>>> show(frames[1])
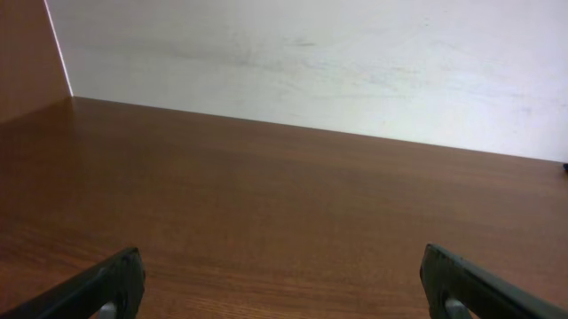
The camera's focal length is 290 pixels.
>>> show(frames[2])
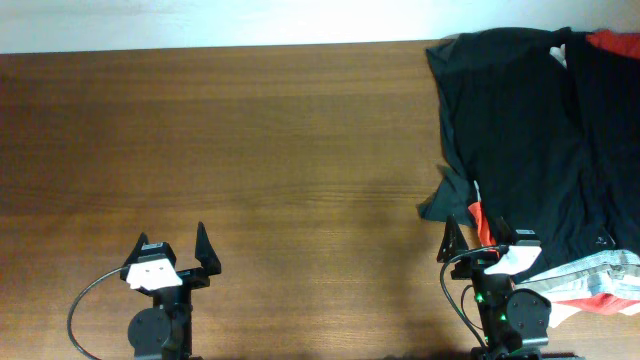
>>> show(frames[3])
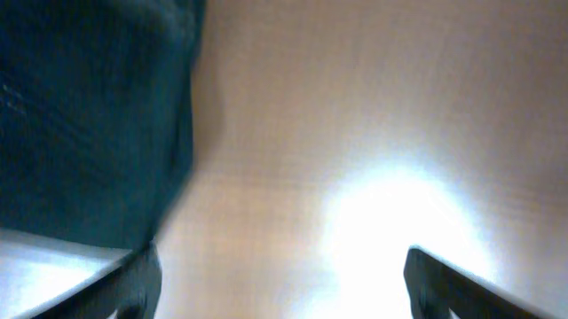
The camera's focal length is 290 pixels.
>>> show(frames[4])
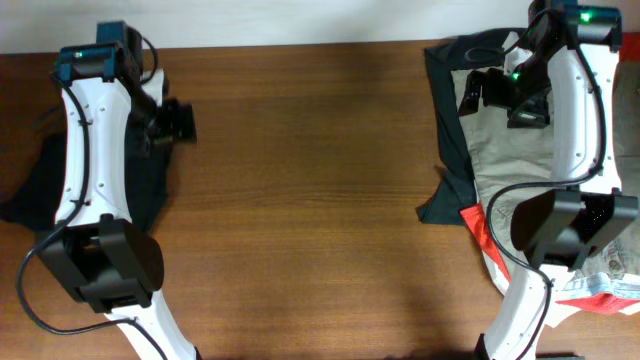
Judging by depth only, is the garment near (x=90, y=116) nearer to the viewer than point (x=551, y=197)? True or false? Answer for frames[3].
true

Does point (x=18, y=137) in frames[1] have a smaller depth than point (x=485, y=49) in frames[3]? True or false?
false

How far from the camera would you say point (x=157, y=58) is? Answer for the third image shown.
approx. 228 mm

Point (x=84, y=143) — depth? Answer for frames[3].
approx. 246 mm

